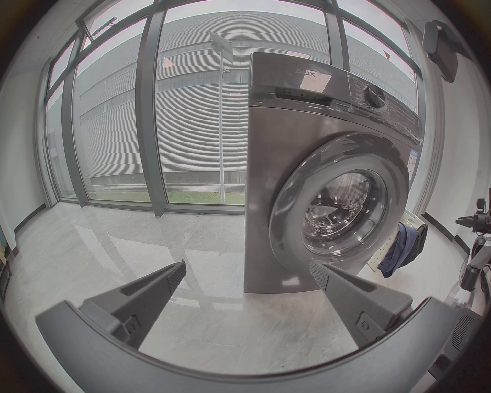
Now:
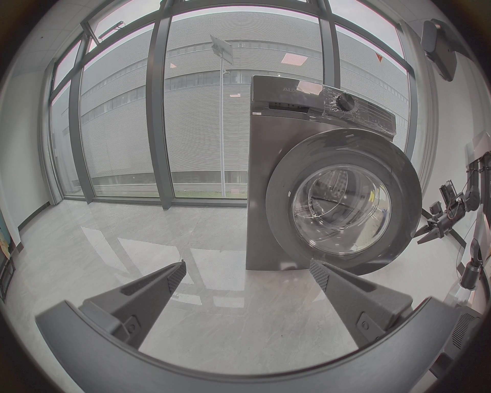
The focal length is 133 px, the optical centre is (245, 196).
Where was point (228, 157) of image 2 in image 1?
[228, 158]
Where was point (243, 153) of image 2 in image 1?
[244, 155]
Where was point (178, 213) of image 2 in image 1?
[172, 220]
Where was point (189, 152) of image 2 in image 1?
[182, 154]
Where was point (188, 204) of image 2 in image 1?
[183, 210]
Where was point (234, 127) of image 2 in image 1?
[234, 127]
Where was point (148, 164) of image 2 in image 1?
[140, 167]
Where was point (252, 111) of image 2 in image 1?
[252, 103]
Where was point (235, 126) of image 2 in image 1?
[235, 126]
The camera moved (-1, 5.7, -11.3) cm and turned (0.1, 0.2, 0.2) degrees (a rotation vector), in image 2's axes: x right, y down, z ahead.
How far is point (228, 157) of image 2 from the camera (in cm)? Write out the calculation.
In image 1: (228, 158)
Lens distortion: small
With the camera's turn undone = (228, 158) rotated by (-0.1, -0.2, -0.2) degrees = (227, 158)
Shift in x = 227 − 228 = -1 px, too small to triangulate
Depth ≈ 114.3 cm
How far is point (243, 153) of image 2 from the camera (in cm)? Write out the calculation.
In image 1: (244, 155)
Lens distortion: small
With the camera's turn undone = (244, 155) rotated by (-0.1, -0.2, -0.2) degrees = (243, 155)
Shift in y = 155 − 153 = 2 px, too small to triangulate
Depth ≈ 112.5 cm
